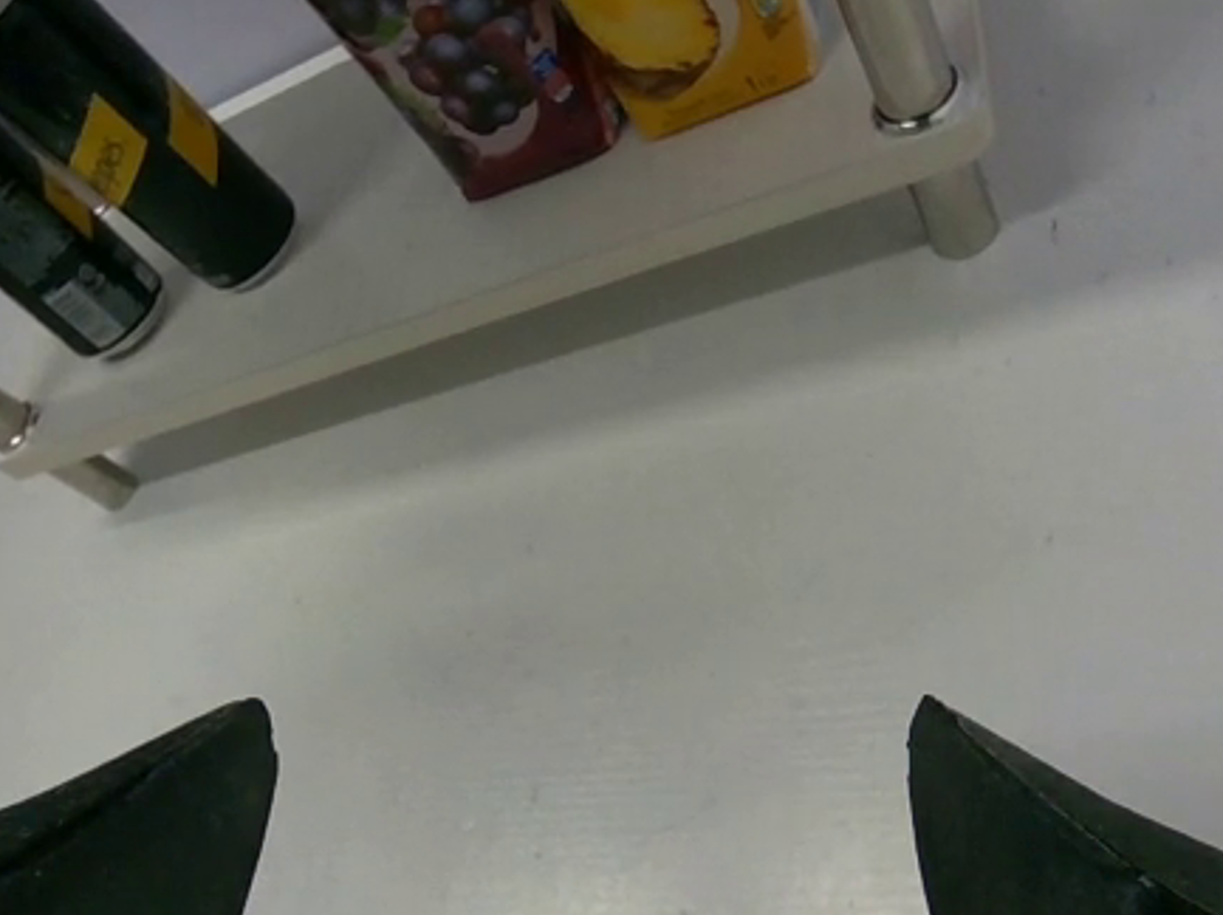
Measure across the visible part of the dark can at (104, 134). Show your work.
Actual size ≈ 5.3 cm
Endpoints: (72, 168), (165, 73)
Size in the image = √((165 − 72)² + (168 − 73)²) = 133 px
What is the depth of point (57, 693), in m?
0.56
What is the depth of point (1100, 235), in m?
0.38
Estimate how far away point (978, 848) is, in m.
0.12
